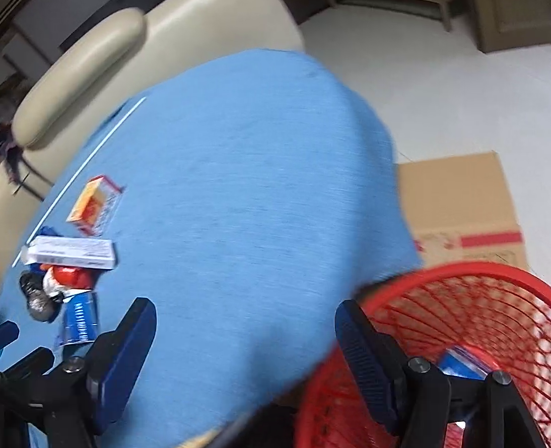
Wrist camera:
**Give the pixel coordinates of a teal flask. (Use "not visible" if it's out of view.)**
not visible

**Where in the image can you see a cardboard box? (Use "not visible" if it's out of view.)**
(459, 206)

